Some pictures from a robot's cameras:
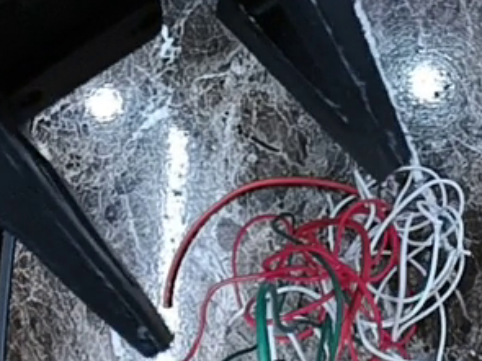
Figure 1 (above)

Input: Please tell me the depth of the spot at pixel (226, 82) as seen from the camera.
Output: 11.8 inches
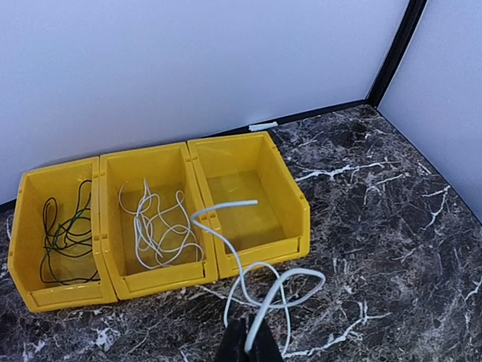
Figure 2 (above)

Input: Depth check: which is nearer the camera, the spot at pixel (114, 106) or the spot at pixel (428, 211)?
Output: the spot at pixel (114, 106)
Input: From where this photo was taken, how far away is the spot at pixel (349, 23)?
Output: 18.4 inches
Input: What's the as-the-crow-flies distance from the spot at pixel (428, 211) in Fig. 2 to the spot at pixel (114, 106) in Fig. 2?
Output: 22.9 inches
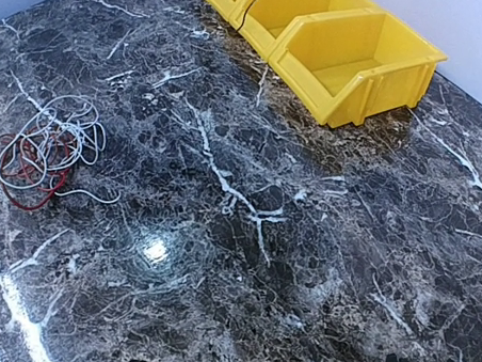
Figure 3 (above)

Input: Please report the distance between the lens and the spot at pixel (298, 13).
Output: 20.5 inches
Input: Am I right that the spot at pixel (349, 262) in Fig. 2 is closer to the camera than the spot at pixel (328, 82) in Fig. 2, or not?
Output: yes
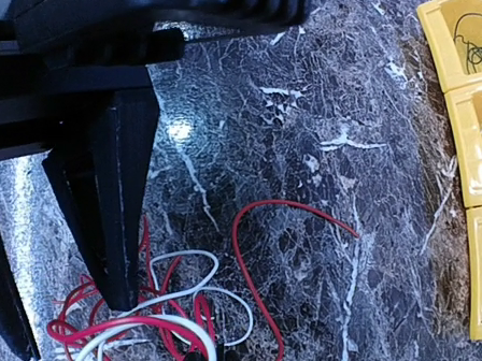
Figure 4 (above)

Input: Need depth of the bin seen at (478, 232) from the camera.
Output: 11.2 inches
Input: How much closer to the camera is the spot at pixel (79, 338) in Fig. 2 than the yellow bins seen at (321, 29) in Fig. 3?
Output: 5.8 inches
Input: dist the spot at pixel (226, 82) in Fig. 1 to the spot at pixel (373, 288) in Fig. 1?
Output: 5.2 inches
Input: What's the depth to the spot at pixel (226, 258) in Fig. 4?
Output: 10.7 inches
